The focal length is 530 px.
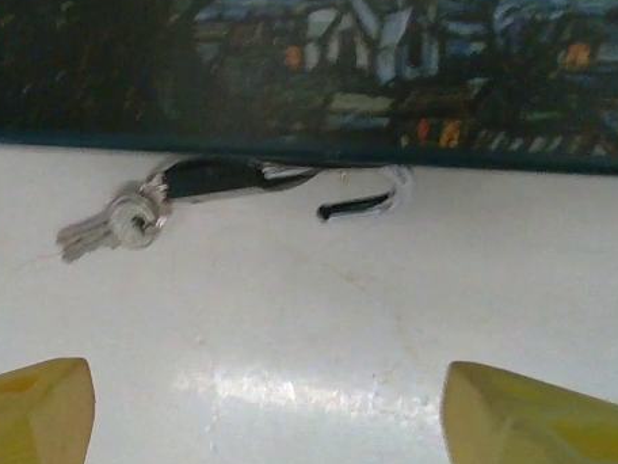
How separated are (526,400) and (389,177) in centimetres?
7.8

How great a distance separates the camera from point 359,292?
0.155 m

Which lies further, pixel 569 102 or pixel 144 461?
pixel 144 461

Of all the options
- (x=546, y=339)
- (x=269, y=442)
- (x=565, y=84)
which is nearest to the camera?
(x=565, y=84)

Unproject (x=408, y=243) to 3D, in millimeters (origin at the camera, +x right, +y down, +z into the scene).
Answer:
(27, 3, 150)

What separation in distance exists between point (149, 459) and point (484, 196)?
138 millimetres

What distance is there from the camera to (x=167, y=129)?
8.0 cm

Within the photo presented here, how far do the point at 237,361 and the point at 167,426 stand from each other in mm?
36

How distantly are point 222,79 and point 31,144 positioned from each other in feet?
0.120

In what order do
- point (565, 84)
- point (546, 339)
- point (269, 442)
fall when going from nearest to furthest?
point (565, 84) → point (546, 339) → point (269, 442)

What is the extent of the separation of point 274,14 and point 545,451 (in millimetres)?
66

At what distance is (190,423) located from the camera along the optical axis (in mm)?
175

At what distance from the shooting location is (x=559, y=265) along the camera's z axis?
143 mm

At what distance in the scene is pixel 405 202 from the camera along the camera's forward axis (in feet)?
0.485

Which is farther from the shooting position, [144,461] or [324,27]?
[144,461]

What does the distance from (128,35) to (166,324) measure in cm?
11.2

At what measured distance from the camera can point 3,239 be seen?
0.177m

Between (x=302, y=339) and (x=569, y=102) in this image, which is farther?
(x=302, y=339)

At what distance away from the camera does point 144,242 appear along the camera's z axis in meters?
0.166

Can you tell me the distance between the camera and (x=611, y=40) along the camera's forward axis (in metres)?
0.068

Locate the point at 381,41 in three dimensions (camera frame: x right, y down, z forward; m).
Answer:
(0.010, -0.026, 0.071)

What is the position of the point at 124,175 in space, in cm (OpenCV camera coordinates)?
(-5.9, -1.8, 16.3)

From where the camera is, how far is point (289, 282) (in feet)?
0.522
